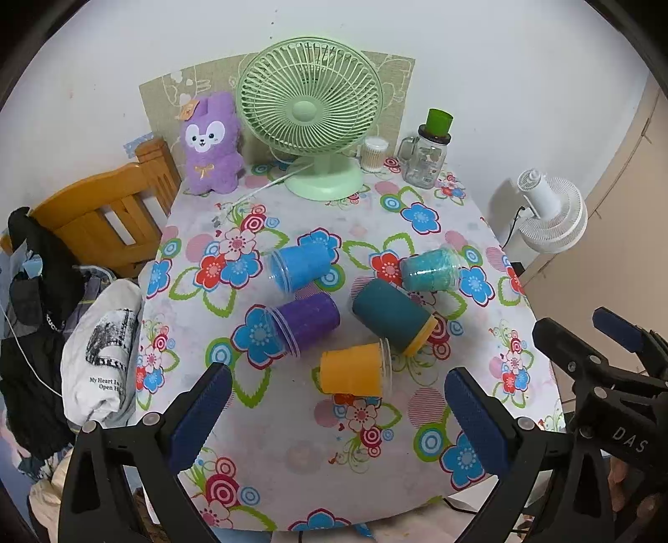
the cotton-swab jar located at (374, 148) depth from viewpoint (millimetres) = 500
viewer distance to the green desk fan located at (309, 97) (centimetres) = 27
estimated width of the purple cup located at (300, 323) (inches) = 2
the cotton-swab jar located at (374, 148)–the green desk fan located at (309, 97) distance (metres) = 0.27
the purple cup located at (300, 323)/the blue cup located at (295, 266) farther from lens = blue cup
